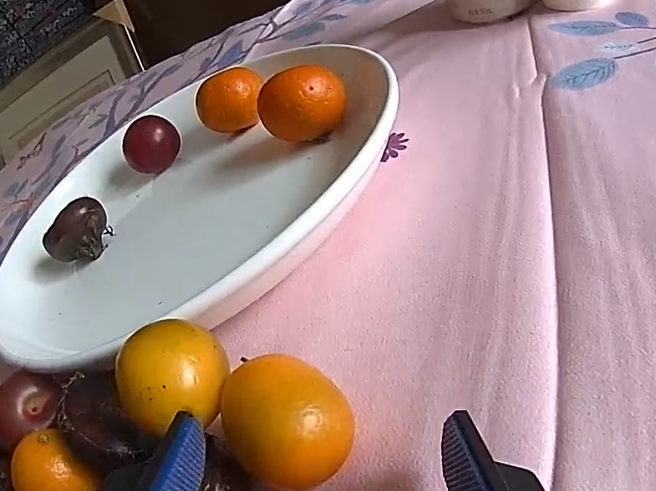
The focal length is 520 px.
Q: A hand reaching in from which edge of the photo is more likely to knock the white oval plate at (203, 237), right or left?
A: Left
Q: Which side of the white oval plate at (203, 237) do I nudge, left or right, so it ends up closer to the middle of the image?
A: Left
